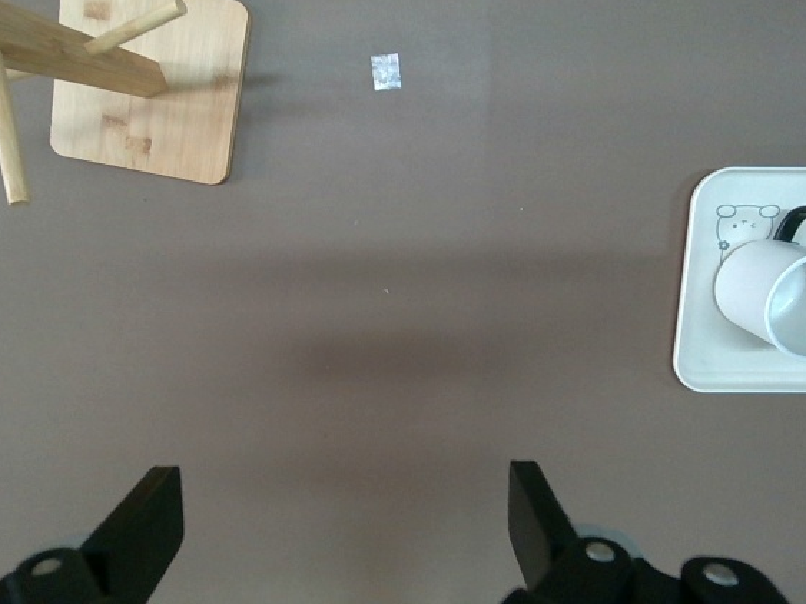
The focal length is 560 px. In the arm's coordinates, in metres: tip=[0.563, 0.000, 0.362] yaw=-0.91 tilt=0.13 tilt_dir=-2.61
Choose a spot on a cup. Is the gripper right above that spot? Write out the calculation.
Cup: pixel (775, 288)
Spot straight below the gripper: (379, 247)
Gap right in the image ≈ 0.321 m
Gap up in the image ≈ -0.022 m
Image right, in the arm's axes = (cos(yaw), sin(yaw)) = (cos(-0.91), sin(-0.91)) = (0.614, -0.790)
Image up, in the arm's axes = (-sin(yaw), cos(yaw)) = (0.790, 0.614)
Move = gap right * image right + gap up * image up = 0.321 * (0.614, -0.790) + (-0.022) * (0.790, 0.614) = (0.180, -0.267) m
Goal = tip + move = (0.563, 0.000) + (0.180, -0.267) = (0.743, -0.267) m
Length of the move = sqrt(0.180^2 + (-0.267)^2) = 0.322 m
Lined up (within 0.02 m)? 0.322 >= 0.02, so no
